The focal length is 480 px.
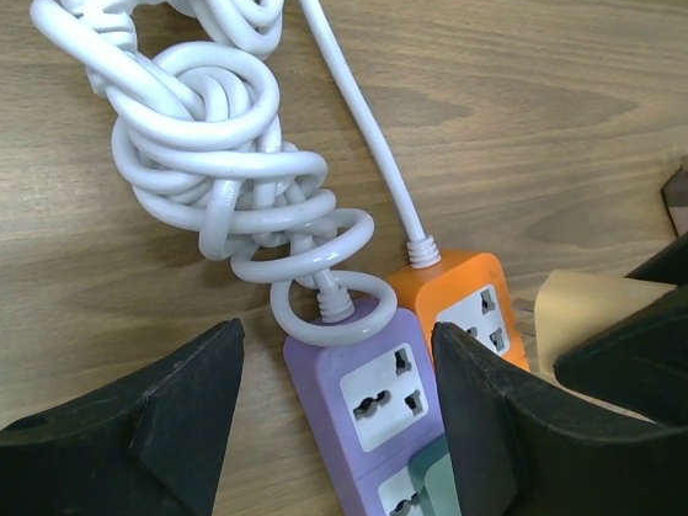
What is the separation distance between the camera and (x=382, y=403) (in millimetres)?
187

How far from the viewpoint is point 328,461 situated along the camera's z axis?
196 mm

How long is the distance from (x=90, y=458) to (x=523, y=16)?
0.274 m

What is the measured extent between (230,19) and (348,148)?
3.03 inches

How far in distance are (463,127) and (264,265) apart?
0.134m

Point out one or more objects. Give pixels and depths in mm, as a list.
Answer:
- purple plastic power strip [379,408]: 185 mm

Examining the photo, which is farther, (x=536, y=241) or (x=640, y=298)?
(x=536, y=241)

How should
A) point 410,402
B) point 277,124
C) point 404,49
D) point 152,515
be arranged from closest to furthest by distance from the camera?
point 152,515 → point 277,124 → point 410,402 → point 404,49

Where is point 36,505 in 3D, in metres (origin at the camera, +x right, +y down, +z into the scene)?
(-0.037, 0.030, 0.057)

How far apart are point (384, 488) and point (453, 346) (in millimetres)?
95

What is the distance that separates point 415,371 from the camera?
0.192 metres

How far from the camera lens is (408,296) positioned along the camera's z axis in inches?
7.79

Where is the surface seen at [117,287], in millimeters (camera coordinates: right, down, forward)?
(-82, 11, 175)

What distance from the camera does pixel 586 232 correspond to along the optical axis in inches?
11.06

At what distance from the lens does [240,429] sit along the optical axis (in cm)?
19.5

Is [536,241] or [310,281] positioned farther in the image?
[536,241]

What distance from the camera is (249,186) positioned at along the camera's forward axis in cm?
15.7

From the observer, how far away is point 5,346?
16.0 centimetres
